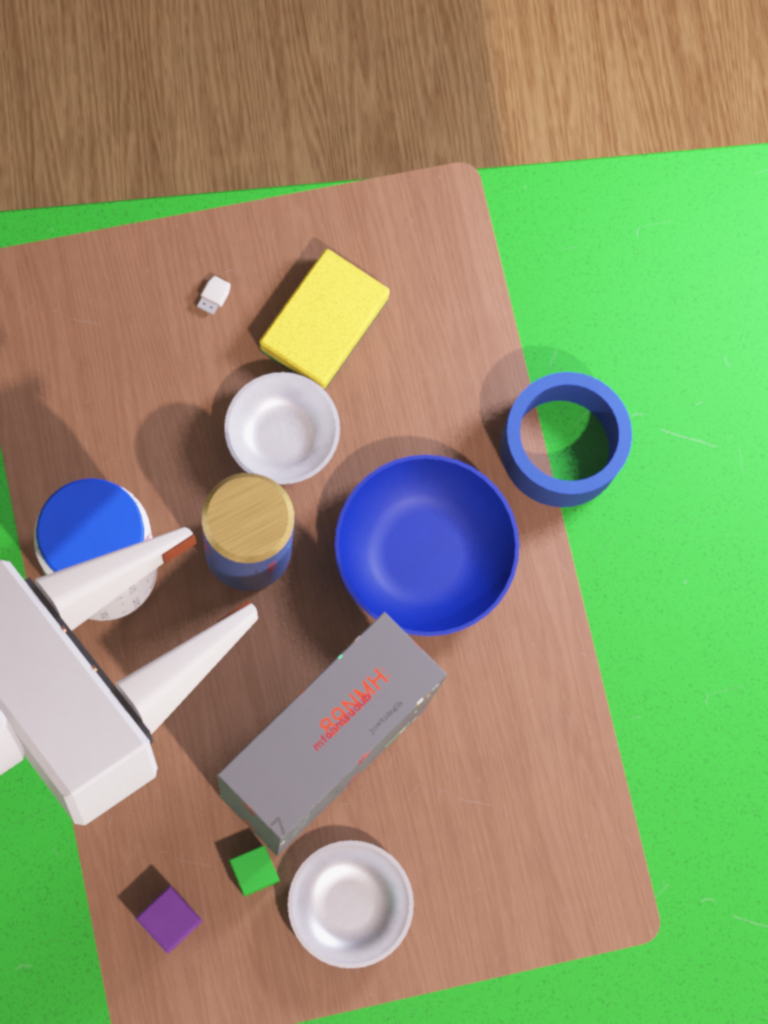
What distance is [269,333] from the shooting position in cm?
167.3

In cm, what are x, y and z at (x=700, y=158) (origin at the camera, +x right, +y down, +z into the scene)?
(25.6, -28.6, 175.2)

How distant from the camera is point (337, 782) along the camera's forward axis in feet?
4.699

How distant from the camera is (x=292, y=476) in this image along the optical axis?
5.440 ft

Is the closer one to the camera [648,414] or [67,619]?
[67,619]

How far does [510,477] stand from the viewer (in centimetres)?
168.2

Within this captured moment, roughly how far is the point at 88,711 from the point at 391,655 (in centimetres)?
25.8

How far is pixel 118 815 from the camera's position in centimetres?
161.3

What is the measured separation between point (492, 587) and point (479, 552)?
0.034 meters

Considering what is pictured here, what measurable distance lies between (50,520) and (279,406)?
24.5 centimetres

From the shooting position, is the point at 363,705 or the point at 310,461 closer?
the point at 363,705

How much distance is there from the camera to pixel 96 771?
1.246m

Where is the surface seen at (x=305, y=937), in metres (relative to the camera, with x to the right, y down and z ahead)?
(-0.057, 0.312, 1.585)

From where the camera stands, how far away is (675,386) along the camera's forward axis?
1710mm

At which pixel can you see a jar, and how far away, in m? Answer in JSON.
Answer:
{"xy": [92, 533], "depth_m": 1.511}

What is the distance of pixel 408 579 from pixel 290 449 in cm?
13.6

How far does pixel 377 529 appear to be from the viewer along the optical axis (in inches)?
65.57

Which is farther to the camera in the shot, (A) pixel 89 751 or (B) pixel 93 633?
(B) pixel 93 633
